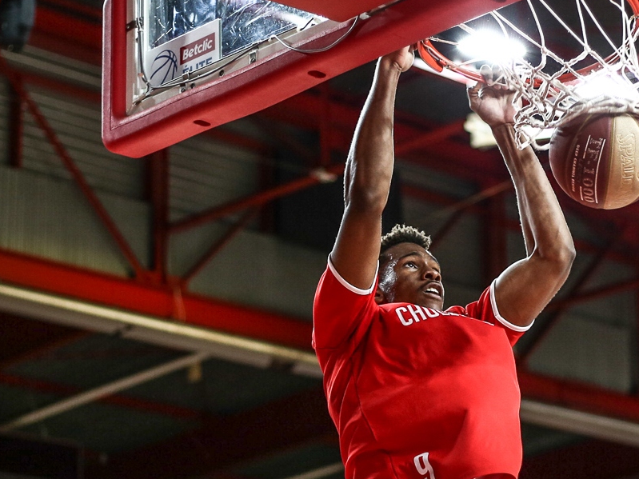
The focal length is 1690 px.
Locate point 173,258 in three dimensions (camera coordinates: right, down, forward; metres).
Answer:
(-1.47, 0.20, 17.20)

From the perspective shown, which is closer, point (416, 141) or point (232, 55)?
point (232, 55)

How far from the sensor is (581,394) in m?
19.7

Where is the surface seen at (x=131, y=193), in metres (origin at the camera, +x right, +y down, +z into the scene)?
(-1.91, -0.47, 17.34)

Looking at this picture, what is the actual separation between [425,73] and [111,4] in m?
10.9

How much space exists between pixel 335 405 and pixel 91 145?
1258cm

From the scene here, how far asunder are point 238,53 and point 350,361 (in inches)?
44.4

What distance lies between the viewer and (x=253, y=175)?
18.4 m

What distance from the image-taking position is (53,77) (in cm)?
1717

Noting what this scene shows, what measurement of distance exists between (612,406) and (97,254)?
22.4ft

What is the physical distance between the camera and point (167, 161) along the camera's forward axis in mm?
17565

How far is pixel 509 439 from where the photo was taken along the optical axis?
15.5ft

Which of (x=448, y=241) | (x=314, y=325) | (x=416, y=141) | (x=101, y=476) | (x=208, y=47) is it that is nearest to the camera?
(x=314, y=325)

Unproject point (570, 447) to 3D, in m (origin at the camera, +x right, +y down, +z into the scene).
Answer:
(3.67, 3.03, 24.41)

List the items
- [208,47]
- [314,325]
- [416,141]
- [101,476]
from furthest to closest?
[101,476], [416,141], [208,47], [314,325]

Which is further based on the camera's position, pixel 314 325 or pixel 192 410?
pixel 192 410

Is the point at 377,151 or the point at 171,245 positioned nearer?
the point at 377,151

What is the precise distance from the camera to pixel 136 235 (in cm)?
1706

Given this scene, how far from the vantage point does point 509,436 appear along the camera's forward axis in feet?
15.6

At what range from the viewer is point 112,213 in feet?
55.6

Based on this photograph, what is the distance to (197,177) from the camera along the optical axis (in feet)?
58.6

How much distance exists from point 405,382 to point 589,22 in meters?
7.76

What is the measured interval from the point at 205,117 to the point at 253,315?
11.9 m
